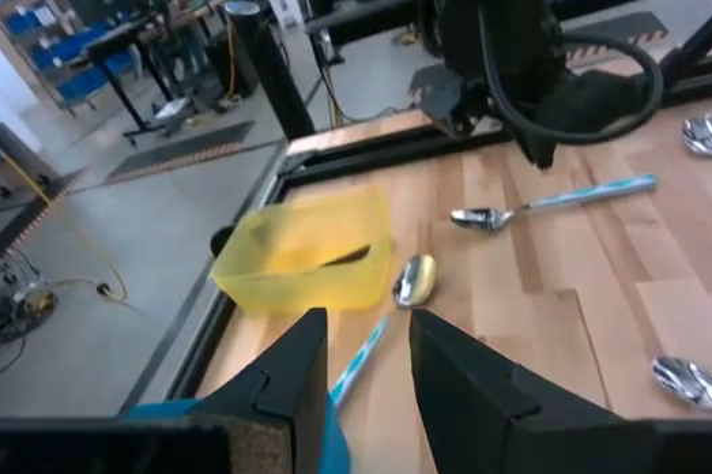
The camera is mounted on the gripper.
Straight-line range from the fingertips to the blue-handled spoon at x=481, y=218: 392 mm.
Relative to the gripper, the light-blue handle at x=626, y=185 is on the right.
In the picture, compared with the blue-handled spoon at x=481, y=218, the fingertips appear lower.
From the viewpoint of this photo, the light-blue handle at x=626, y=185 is 441 mm away.
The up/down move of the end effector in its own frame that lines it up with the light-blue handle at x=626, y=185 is 35 mm down.
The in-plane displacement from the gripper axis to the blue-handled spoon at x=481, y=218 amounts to 150 mm to the right and 74 mm down.
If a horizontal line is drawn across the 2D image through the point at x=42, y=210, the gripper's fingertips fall below it.
